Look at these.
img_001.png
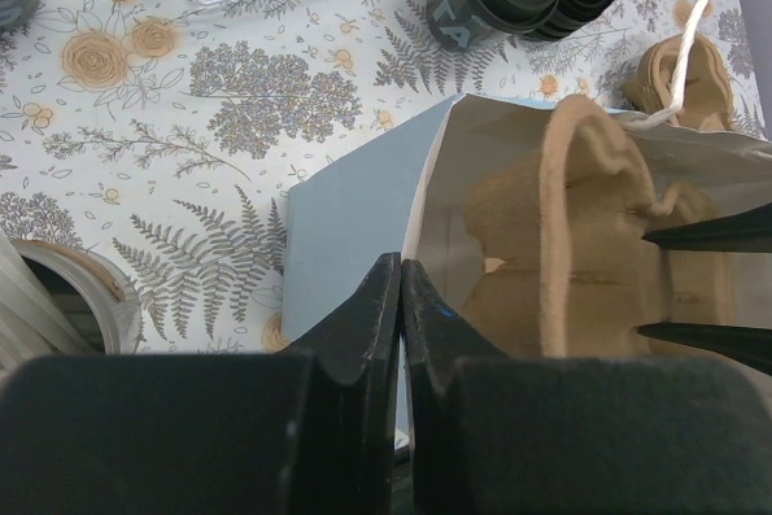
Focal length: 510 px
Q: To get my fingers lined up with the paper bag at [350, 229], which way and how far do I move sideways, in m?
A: 0.025 m to the left.
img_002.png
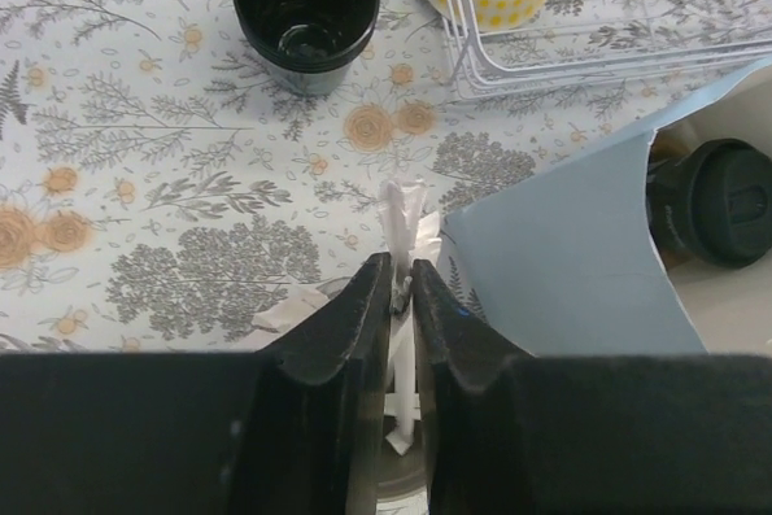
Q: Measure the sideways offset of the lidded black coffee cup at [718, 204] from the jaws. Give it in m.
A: 0.201 m to the right.
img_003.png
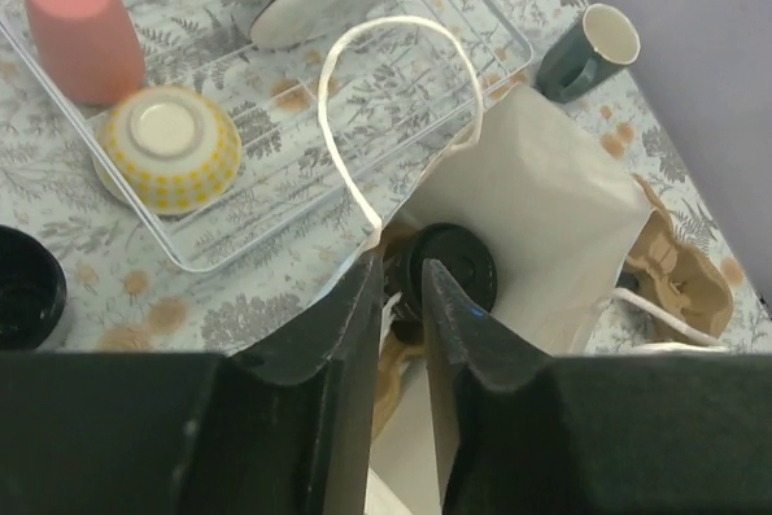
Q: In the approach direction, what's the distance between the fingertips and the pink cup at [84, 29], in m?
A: 0.248 m.
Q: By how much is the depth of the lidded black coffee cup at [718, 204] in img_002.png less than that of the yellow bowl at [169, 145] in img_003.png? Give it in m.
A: 0.083 m.
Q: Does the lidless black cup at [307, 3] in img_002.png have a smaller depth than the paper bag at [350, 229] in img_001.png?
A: No.
